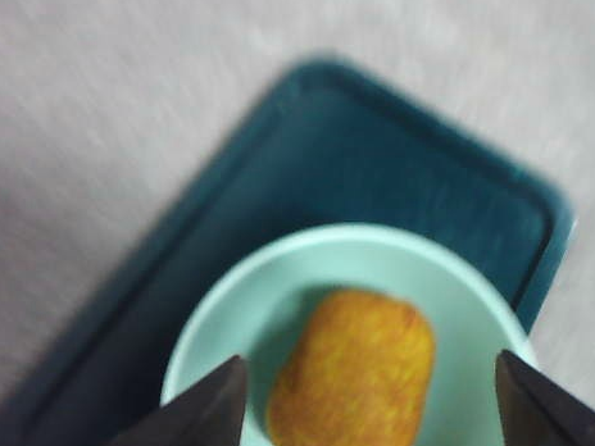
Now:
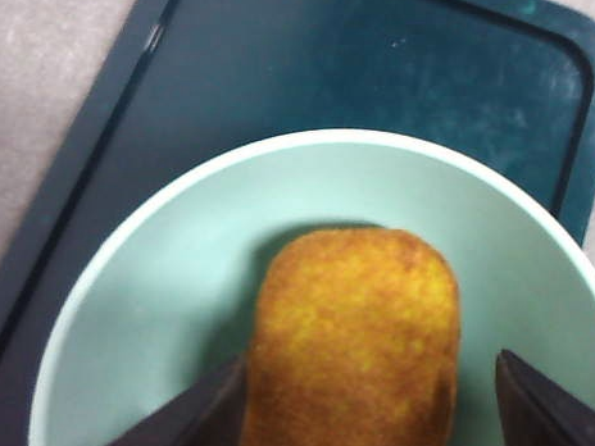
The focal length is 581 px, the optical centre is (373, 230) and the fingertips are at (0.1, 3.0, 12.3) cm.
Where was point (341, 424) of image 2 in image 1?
[351, 417]
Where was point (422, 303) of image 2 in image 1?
[413, 348]
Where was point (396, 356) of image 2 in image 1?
[393, 379]
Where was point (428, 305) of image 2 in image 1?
[417, 351]
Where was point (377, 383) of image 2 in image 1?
[378, 394]
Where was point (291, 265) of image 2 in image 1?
[336, 307]
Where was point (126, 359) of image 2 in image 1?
[216, 345]
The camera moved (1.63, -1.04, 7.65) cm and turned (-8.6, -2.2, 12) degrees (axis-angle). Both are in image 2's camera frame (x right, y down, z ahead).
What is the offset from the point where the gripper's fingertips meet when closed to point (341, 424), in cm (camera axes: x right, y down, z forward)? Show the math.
Same point in image 1: (351, 417)
Lens distortion: small
Corrected for the turn = (351, 417) rotated by (8.6, 2.2, -12) degrees = (403, 323)
Parallax in y = 323 - 424 = -101 px
Pixels from centre = 323 - 230 = 93 px
Depth = (focal length * move down - pixels from centre * move ahead) / parallax = (581 * (-1.04) - 93 * 7.65) / (-101) = (-604.24 - 711.45) / (-101) = -1315.69 / (-101) = 13.0 cm
Right of the camera = (x - centre x) * depth / focal length = (341 - 373) * 13.0 / 581 = -0.7 cm
Down from the camera = (y - centre y) * depth / focal length = (424 - 230) * 13.0 / 581 = 4.3 cm
Offset = (right, down, depth) - fingertips = (-0.7, 4.3, 13.0) - (0.1, 3.0, 12.3) = (-0.8, 1.3, 0.7) cm
Is that point where the fingertips would close? maybe
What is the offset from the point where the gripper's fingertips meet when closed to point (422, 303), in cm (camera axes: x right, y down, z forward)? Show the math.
Same point in image 1: (413, 348)
Lens distortion: small
Corrected for the turn = (413, 348) rotated by (8.6, 2.2, -12) degrees = (449, 247)
Parallax in y = 247 - 303 = -56 px
Pixels from centre = 247 - 230 = 17 px
Depth = (focal length * move down - pixels from centre * move ahead) / parallax = (581 * (-1.04) - 17 * 7.65) / (-56) = (-604.24 - 130.05) / (-56) = -734.29 / (-56) = 13.1 cm
Right of the camera = (x - centre x) * depth / focal length = (422 - 373) * 13.1 / 581 = 1.1 cm
Down from the camera = (y - centre y) * depth / focal length = (303 - 230) * 13.1 / 581 = 1.6 cm
Offset = (right, down, depth) - fingertips = (1.1, 1.6, 13.1) - (0.1, 3.0, 12.3) = (1.0, -1.4, 0.8) cm
Is that point where the fingertips would close? maybe
